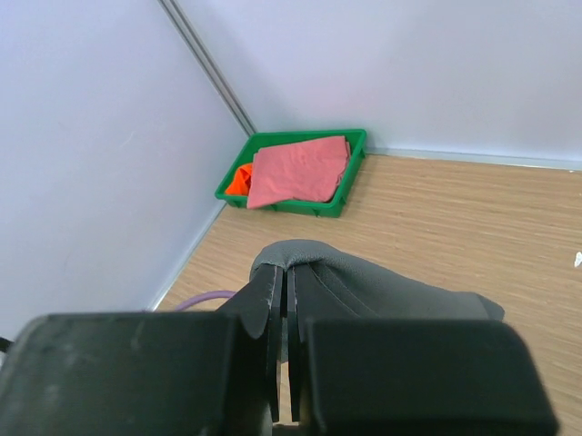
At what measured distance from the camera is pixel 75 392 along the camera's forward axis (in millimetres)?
31

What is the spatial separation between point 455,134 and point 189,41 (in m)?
0.69

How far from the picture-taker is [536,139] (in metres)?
0.68

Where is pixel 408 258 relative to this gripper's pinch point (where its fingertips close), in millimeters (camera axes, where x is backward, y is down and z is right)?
(-543, 62, 229)

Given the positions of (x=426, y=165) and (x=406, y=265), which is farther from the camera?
(x=426, y=165)

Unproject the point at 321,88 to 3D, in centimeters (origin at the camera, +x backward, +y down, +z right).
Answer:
(-85.5, -31.1, 7.0)

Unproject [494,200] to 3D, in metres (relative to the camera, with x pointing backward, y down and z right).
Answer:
(-0.690, -0.034, 0.394)

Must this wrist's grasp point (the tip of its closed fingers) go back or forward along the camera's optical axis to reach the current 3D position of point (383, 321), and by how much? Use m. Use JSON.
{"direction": "back", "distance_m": 0.114}

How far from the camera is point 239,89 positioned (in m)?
1.02

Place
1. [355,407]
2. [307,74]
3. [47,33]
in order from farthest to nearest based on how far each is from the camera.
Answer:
1. [307,74]
2. [47,33]
3. [355,407]

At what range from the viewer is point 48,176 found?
2.385 ft

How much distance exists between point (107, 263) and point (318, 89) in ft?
2.18

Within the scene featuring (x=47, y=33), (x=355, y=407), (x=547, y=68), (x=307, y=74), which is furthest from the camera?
(x=307, y=74)

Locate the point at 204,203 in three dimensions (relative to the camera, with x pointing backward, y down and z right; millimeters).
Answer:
(-1053, -40, -261)

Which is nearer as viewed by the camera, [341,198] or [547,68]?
[547,68]

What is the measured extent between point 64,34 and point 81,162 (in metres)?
0.25

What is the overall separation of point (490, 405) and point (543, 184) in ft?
2.58

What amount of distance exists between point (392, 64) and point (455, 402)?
0.77 meters

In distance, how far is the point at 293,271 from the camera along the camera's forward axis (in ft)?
0.39

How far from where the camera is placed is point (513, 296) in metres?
0.57

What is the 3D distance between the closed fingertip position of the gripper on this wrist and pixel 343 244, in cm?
63.8

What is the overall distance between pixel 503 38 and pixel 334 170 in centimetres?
42.1

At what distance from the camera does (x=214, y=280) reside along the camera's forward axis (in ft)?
2.86

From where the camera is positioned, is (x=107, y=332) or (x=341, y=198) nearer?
(x=107, y=332)

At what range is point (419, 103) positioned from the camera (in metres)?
0.75

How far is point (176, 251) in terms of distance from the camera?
3.307 feet

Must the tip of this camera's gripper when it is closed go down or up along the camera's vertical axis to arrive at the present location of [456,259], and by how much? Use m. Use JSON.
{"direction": "down", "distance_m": 0.059}
